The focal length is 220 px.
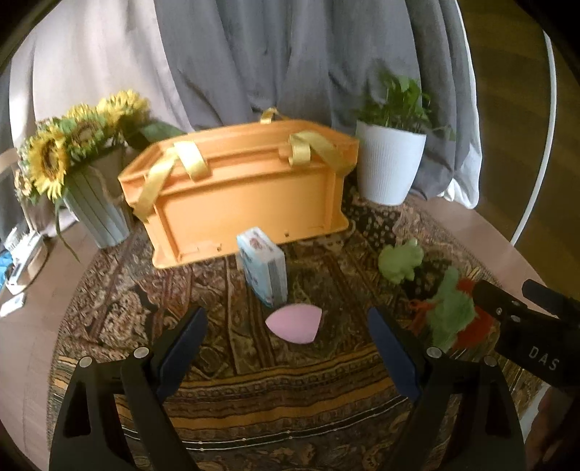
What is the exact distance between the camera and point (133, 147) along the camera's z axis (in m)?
0.32

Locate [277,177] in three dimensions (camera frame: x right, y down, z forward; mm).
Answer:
(-11, -80, 253)

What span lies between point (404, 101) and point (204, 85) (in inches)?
14.76

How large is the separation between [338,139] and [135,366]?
314mm

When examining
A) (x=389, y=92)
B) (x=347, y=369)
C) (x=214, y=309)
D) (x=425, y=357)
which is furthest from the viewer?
(x=389, y=92)

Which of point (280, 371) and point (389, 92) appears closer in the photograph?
point (280, 371)

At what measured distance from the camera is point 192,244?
278 mm

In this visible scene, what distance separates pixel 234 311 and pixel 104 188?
0.28 m

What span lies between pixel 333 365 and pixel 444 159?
468 mm

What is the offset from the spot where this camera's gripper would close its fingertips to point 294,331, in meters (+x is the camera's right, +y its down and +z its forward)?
(0.007, 0.043, 0.061)

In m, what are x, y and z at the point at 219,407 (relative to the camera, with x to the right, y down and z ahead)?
(-0.059, 0.140, 0.149)

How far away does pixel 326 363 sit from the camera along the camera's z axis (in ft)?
0.60

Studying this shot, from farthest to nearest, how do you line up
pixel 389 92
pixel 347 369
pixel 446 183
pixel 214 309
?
pixel 446 183 > pixel 389 92 > pixel 214 309 > pixel 347 369

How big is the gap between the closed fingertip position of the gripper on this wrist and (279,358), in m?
0.09

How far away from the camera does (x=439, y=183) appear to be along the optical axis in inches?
16.09

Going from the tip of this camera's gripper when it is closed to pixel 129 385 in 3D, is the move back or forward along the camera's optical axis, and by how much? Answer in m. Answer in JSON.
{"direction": "back", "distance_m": 0.082}

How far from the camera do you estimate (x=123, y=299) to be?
0.23 m

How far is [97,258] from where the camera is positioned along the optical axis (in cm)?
29.5

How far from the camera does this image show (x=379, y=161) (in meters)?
0.35

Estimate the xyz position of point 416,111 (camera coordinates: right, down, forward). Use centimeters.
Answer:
(21.6, -22.5, 27.6)

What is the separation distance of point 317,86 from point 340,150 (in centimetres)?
23.3

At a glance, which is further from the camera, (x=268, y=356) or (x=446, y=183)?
(x=446, y=183)

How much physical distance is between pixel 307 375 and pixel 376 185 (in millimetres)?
352

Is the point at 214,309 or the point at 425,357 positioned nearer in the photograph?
the point at 425,357

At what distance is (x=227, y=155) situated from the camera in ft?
0.69

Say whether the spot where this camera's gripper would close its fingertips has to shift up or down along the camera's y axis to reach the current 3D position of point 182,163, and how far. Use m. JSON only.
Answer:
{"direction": "up", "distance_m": 0.117}

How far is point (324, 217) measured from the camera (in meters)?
0.31
